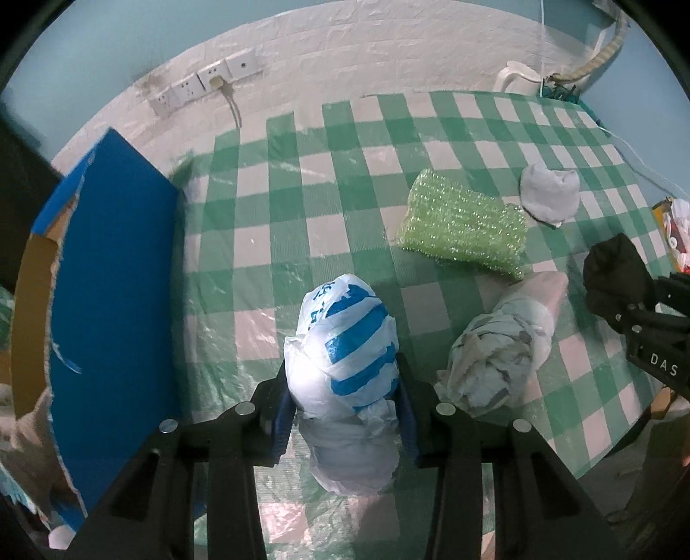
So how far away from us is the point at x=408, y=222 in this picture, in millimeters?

~183 mm

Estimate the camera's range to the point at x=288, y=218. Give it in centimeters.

~20.2 cm

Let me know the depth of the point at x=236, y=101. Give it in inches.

~22.8 in

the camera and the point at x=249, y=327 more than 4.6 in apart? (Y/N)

Y

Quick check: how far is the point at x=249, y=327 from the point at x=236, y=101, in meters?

~0.747 m

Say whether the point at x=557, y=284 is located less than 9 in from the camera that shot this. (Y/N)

Y

